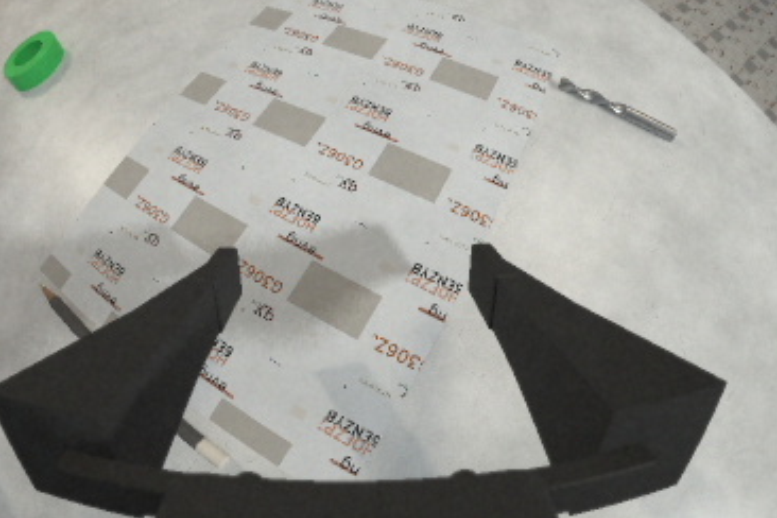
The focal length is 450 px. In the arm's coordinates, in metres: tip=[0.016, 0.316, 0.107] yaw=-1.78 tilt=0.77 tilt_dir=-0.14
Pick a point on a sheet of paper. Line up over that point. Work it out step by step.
Sheet of paper: at (319, 206)
Spot straight below the gripper: (360, 298)
Gap right in the picture ≈ -0.021 m
Gap up in the picture ≈ 0.049 m
Picture right, in the arm's axes = (cos(yaw), sin(yaw)) = (cos(-1.78), sin(-1.78)) = (-0.208, -0.978)
Picture up, in the arm's axes = (-sin(yaw), cos(yaw)) = (0.978, -0.208)
Move = gap right × picture right + gap up × picture up = -0.021 × (-0.208, -0.978) + 0.049 × (0.978, -0.208) = (0.052, 0.010) m
Goal = tip + move = (0.016, 0.316) + (0.052, 0.010) = (0.068, 0.326) m
Distance to move = √(0.052² + 0.010²) = 0.053 m
Lined up before moving (within 0.02 m)? 0.053 ≥ 0.02, so no
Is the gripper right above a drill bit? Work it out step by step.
Drill bit: at (620, 111)
Spot straight below the gripper: (360, 298)
Gap right in the picture ≈ 0.162 m
Gap up in the picture ≈ 0.102 m
Picture right, in the arm's axes = (cos(yaw), sin(yaw)) = (cos(-1.78), sin(-1.78)) = (-0.208, -0.978)
Picture up, in the arm's axes = (-sin(yaw), cos(yaw)) = (0.978, -0.208)
Move = gap right × picture right + gap up × picture up = 0.162 × (-0.208, -0.978) + 0.102 × (0.978, -0.208) = (0.066, -0.180) m
Goal = tip + move = (0.016, 0.316) + (0.066, -0.180) = (0.082, 0.136) m
Distance to move = √(0.066² + (-0.180)²) = 0.192 m
Lined up (within 0.02 m)? 0.192 ≥ 0.02, so no
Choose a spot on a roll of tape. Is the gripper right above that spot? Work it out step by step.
Roll of tape: at (39, 64)
Spot straight below the gripper: (360, 298)
Gap right in the picture ≈ -0.259 m
Gap up in the picture ≈ 0.188 m
Picture right, in the arm's axes = (cos(yaw), sin(yaw)) = (cos(-1.78), sin(-1.78)) = (-0.208, -0.978)
Picture up, in the arm's axes = (-sin(yaw), cos(yaw)) = (0.978, -0.208)
Move = gap right × picture right + gap up × picture up = -0.259 × (-0.208, -0.978) + 0.188 × (0.978, -0.208) = (0.238, 0.214) m
Goal = tip + move = (0.016, 0.316) + (0.238, 0.214) = (0.254, 0.530) m
Distance to move = √(0.238² + 0.214²) = 0.320 m
Lined up (within 0.02 m)? 0.320 ≥ 0.02, so no
